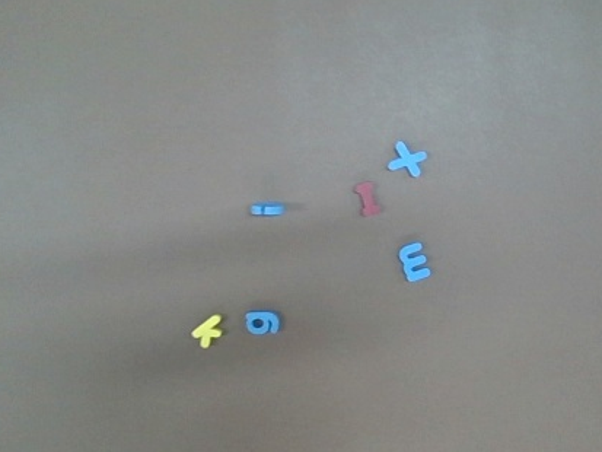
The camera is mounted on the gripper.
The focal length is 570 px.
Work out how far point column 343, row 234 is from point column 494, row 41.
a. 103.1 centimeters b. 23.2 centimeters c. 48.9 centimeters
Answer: b. 23.2 centimeters
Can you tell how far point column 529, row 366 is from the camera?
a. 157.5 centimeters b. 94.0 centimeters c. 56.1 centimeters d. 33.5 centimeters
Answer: c. 56.1 centimeters
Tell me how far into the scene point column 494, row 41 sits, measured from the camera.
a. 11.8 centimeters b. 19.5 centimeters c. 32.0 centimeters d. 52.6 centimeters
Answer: d. 52.6 centimeters
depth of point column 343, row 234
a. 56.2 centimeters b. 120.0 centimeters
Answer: a. 56.2 centimeters
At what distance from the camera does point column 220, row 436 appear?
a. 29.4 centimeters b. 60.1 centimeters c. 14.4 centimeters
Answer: b. 60.1 centimeters
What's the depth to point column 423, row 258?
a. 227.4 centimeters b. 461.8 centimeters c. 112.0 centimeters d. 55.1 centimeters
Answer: d. 55.1 centimeters
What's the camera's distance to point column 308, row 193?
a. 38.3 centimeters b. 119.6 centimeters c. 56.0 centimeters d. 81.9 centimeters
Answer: c. 56.0 centimeters
